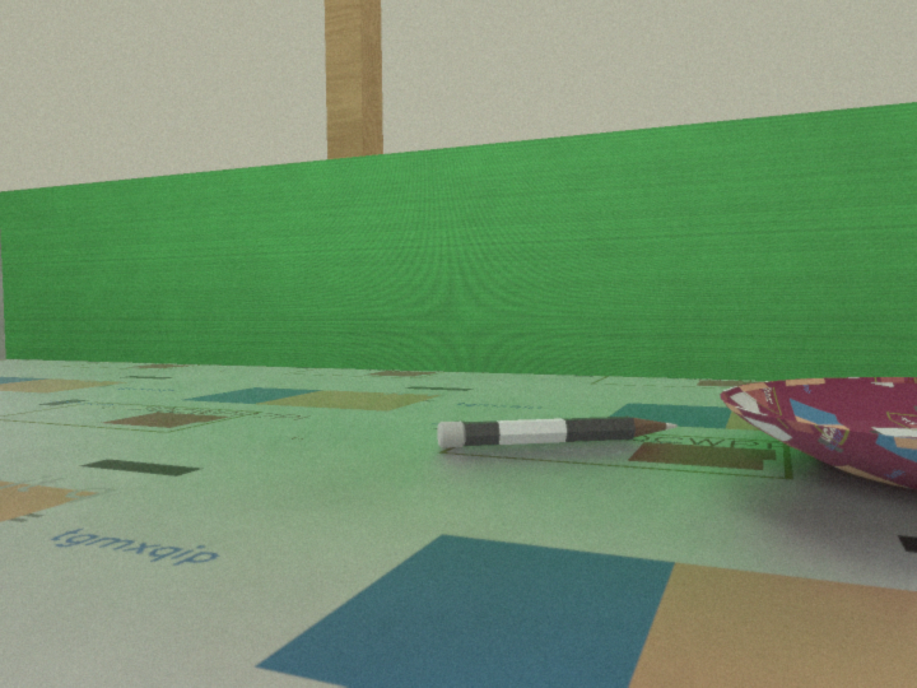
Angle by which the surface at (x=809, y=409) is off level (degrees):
29
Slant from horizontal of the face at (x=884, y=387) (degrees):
40
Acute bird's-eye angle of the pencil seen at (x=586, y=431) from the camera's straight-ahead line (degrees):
81
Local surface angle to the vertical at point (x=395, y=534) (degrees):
90
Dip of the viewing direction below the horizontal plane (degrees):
3
